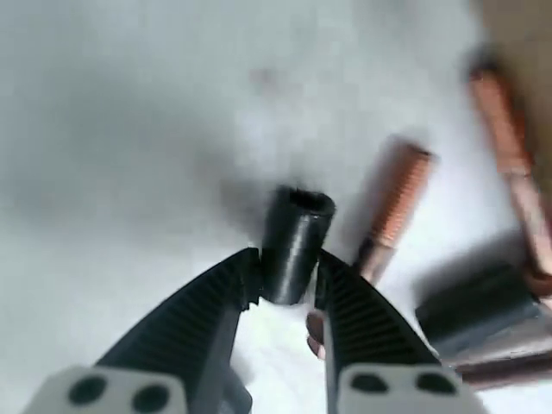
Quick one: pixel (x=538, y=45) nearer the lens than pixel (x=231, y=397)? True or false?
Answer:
true
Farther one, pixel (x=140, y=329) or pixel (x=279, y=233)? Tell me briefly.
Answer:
Probably pixel (x=279, y=233).
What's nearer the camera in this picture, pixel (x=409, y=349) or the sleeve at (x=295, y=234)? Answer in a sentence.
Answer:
Pixel (x=409, y=349) is nearer the lens.
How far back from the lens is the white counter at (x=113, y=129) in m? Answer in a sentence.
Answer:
I'd estimate 0.111 m.
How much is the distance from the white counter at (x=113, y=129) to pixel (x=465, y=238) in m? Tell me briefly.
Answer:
Somewhere around 0.109 m.
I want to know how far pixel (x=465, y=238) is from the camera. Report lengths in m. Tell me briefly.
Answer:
Estimated at 0.120 m.
